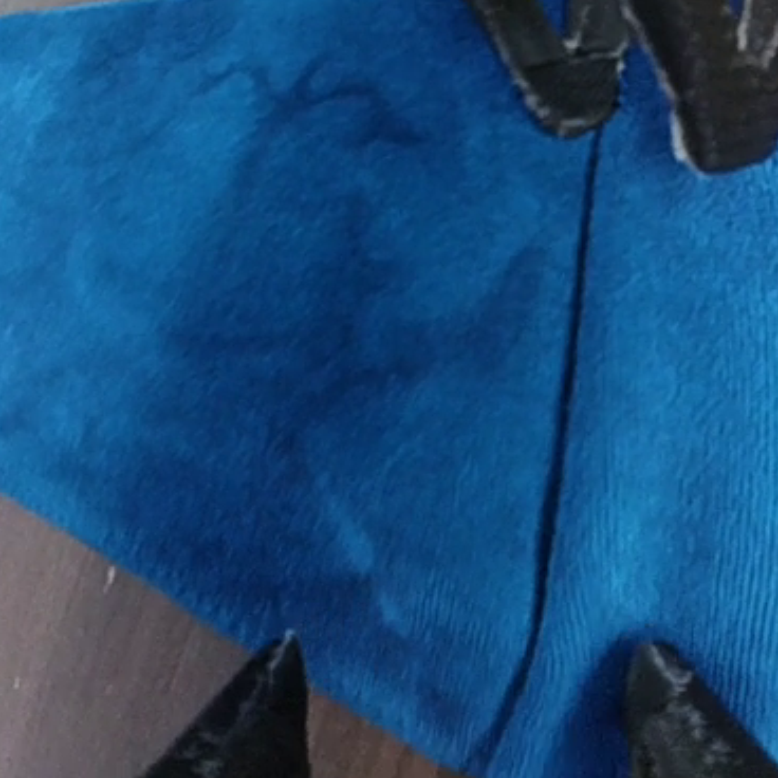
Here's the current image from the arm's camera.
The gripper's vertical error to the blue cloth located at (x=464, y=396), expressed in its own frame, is 2.5 cm up.
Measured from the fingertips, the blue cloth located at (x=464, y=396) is 4.6 cm away.
